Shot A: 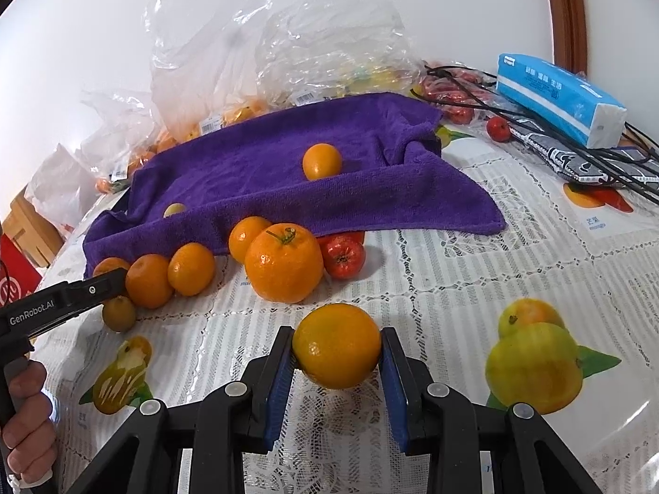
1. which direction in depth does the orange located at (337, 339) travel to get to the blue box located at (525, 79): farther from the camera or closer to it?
Farther
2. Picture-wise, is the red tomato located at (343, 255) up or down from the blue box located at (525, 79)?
Down
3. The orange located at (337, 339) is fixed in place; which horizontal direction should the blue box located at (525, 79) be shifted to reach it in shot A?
Left
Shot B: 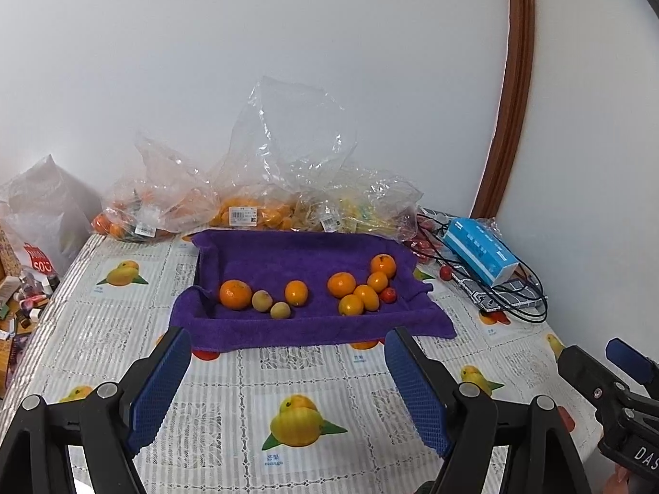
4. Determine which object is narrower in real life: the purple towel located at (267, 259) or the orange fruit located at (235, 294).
The orange fruit
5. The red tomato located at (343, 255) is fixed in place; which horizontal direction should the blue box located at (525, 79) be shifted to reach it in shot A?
Left
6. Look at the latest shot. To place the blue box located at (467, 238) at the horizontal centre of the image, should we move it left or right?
Left
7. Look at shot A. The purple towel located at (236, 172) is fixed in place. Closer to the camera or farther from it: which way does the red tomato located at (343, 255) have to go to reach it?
Farther
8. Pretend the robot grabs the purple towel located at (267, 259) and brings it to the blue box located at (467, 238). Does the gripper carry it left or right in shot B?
Right
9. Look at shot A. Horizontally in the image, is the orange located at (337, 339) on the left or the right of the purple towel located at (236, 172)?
Right
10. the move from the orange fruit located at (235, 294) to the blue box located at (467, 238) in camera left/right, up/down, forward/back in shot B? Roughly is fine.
Right: 425 millimeters, up: 83 millimeters, forward: 134 millimeters
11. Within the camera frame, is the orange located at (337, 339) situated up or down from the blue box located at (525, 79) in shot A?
Down
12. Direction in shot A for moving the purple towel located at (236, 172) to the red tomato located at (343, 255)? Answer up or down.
Down
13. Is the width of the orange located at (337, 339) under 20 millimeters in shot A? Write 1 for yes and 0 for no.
0
